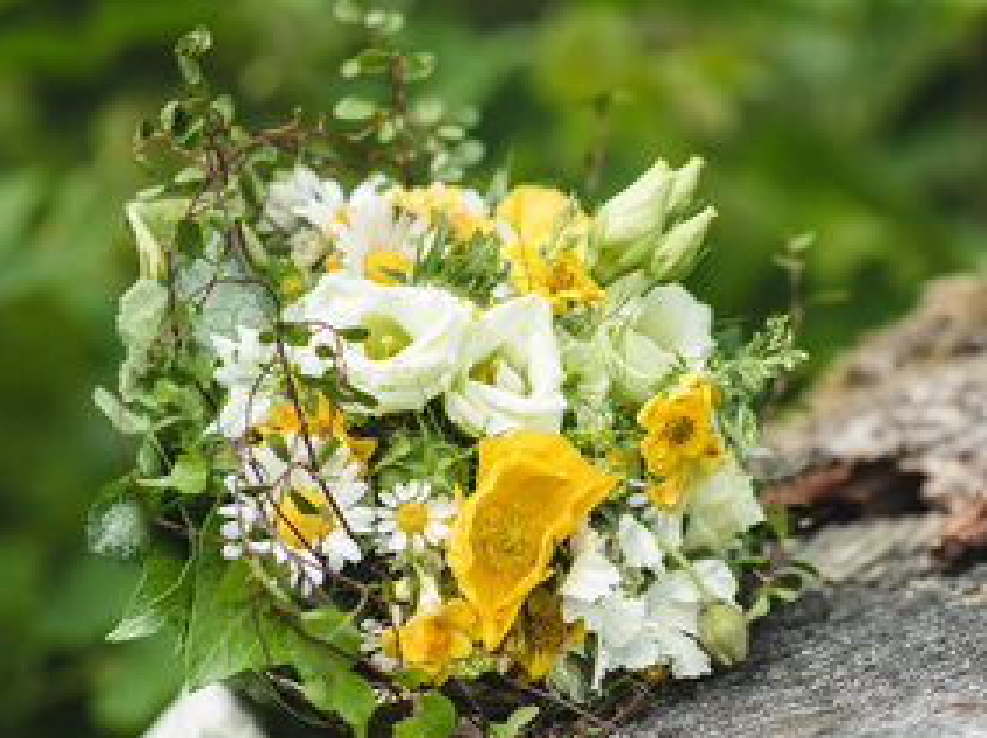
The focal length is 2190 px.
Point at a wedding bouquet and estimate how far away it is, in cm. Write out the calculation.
Location: (421, 445)
Edges: (183, 47), (603, 725)
Size in the image = sqrt((603 - 183)^2 + (725 - 47)^2) = 798 px
True size: about 25.3 cm
Depth = focal length * true size / size in the image = 2190 * 25.3 / 798 = 69.4 cm
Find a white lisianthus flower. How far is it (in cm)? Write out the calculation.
Location: (393, 337)
Edges: (302, 299), (460, 372)
Size in the image = sqrt((460 - 302)^2 + (372 - 299)^2) = 174 px
True size: about 5.4 cm
Depth = focal length * true size / size in the image = 2190 * 5.4 / 174 = 68.0 cm
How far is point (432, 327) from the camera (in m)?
0.673
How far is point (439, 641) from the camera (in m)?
0.669
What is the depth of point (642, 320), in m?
0.732
